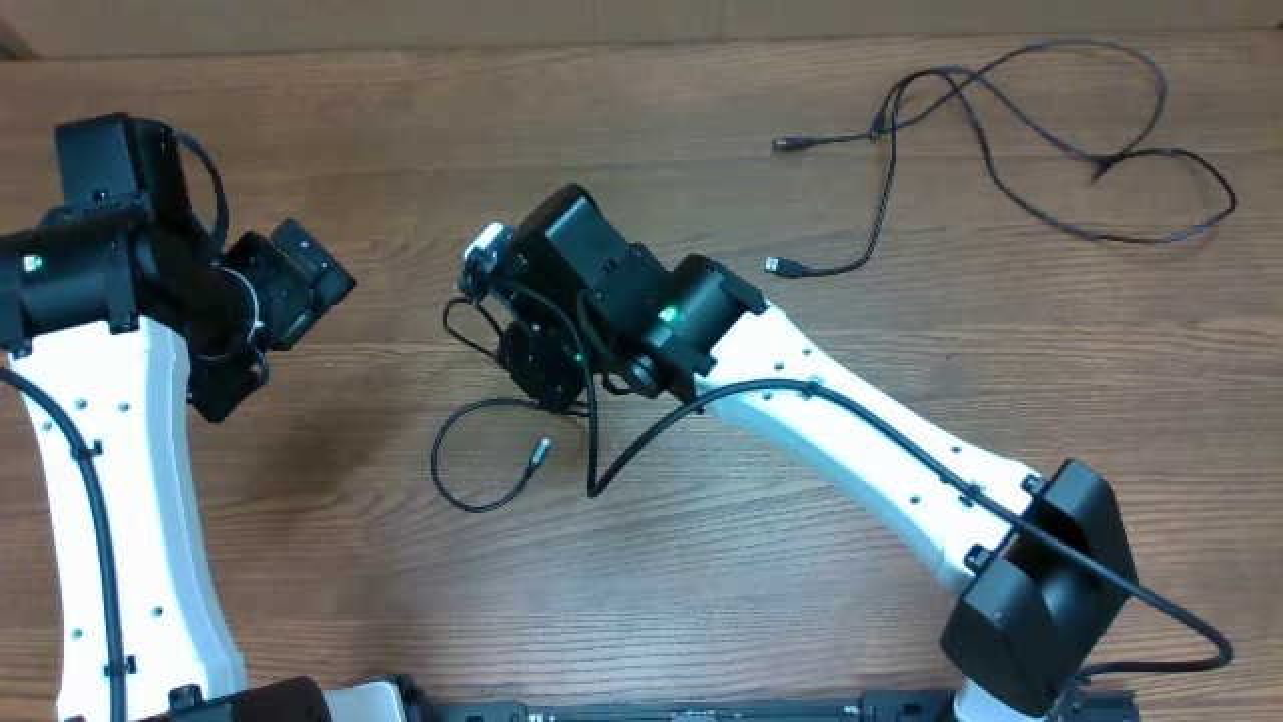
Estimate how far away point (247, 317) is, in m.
0.569
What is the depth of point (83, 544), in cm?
39.4
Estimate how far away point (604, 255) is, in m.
0.560
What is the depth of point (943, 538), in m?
0.438
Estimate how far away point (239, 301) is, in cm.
56.0
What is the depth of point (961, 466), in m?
0.450
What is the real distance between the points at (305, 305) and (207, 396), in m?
0.088
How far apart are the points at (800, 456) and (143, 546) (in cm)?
32.5
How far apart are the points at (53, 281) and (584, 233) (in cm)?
27.4
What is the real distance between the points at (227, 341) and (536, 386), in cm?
20.6
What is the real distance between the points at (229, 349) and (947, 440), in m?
0.429
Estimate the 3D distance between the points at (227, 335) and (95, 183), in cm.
11.3
